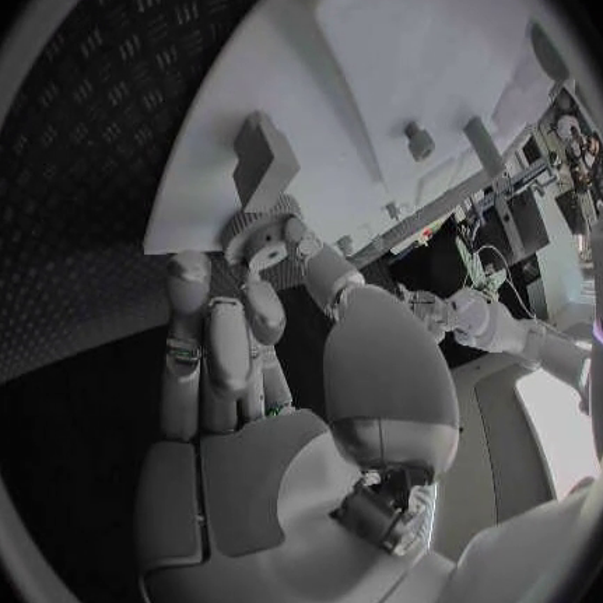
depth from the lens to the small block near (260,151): 2.1 inches
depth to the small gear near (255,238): 4.8 inches
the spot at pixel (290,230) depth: 4.4 inches
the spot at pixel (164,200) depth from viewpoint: 2.6 inches
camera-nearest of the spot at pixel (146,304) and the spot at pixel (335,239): The spot at pixel (146,304)
